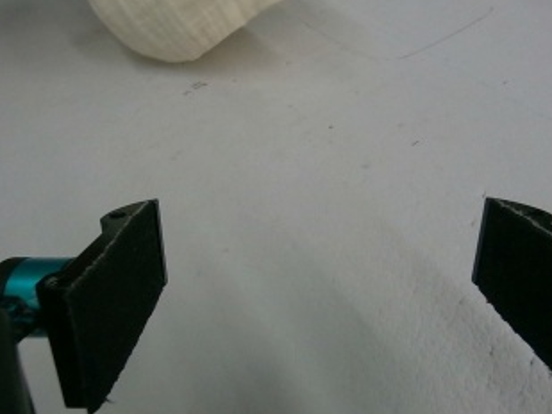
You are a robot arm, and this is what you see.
**What's the distance between the spot at pixel (456, 75) and the cloth at pixel (175, 22)?
A) 0.170 m
B) 0.739 m
C) 0.355 m**
A

**How far does the camera sit from the cloth at pixel (175, 22)?
A) 0.213 m
B) 0.786 m
C) 0.409 m**
A

**Compute the norm of the vector from the spot at pixel (247, 66) to the spot at pixel (401, 363).
A) 0.089 m
B) 0.187 m**
B

**Please tell me the depth of the spot at pixel (456, 75) as seen from the camera.
A) 0.428 m
B) 0.239 m**
B

